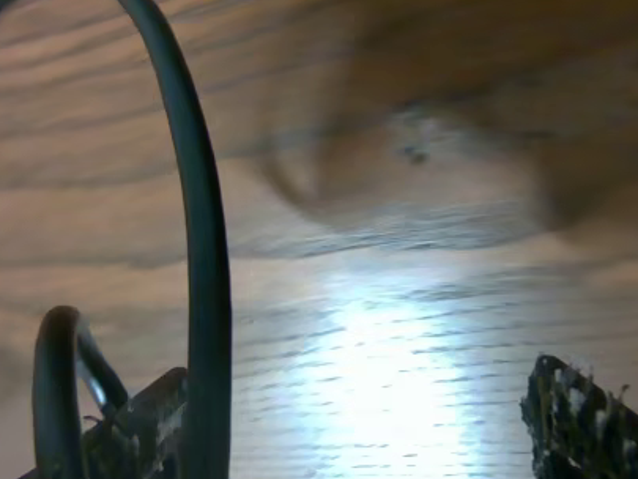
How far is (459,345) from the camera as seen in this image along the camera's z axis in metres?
0.14

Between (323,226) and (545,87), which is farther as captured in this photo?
(323,226)

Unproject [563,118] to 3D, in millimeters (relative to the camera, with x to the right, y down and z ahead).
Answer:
(56, -27, 112)

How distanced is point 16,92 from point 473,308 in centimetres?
14.0

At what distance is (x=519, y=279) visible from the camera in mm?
127

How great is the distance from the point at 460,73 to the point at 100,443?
3.96 inches

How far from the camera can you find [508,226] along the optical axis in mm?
123

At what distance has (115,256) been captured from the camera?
15.7 cm

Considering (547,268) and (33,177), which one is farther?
(33,177)

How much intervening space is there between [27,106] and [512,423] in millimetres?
163

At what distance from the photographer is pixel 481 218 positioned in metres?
0.12

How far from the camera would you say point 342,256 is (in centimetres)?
13.7

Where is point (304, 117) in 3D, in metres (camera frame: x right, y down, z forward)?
(-0.003, -0.031, 0.128)

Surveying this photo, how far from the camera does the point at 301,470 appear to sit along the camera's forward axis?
166 millimetres

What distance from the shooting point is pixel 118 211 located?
152 millimetres

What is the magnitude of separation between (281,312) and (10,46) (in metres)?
0.10

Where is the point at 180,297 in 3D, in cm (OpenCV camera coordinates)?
(-4.1, 1.7, 15.6)

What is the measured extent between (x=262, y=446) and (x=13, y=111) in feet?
0.41

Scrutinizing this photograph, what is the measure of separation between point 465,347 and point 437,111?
0.06 meters

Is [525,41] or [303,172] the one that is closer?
[525,41]

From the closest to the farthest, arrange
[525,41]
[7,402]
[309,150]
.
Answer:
[525,41] < [309,150] < [7,402]

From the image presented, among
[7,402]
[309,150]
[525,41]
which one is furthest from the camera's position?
[7,402]

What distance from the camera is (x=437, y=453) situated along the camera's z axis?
150 millimetres
